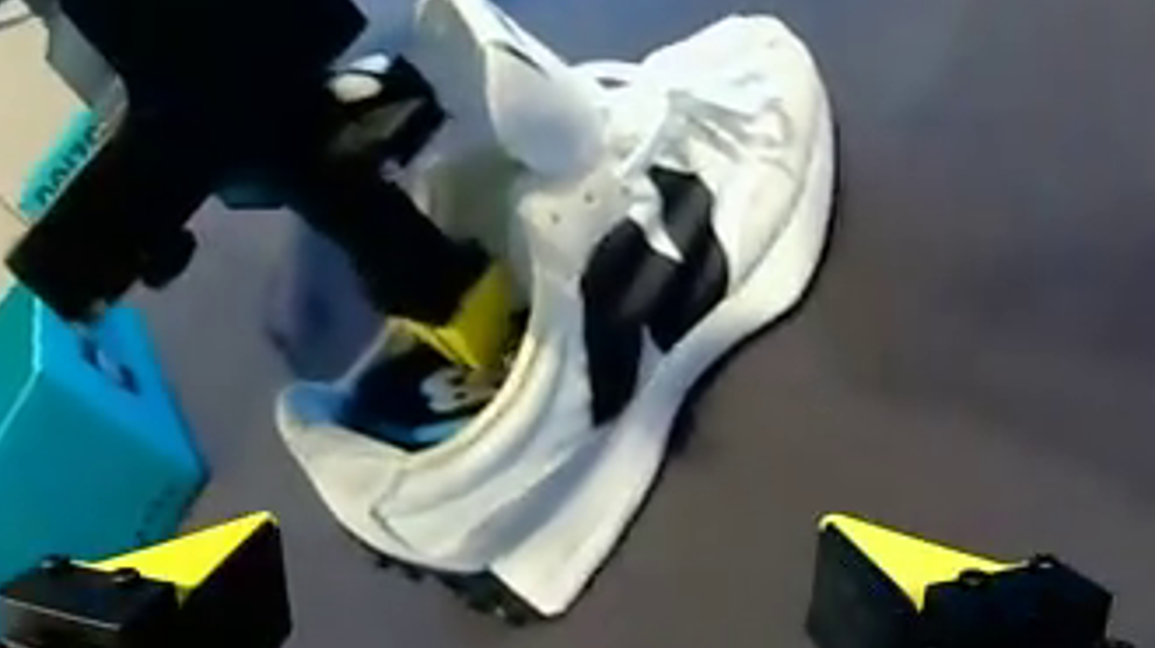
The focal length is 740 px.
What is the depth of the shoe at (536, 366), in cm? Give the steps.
Actual span ≈ 20.2 cm
Opposite edges: (463, 574), (645, 59)
Span in pixels = √((645 − 463)² + (574 − 59)²) = 546 px
Depth = focal length × actual span / span in pixels = 740 × 20.2 / 546 = 27.4 cm
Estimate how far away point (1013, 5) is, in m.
0.316
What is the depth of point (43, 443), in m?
0.365
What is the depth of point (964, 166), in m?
0.282
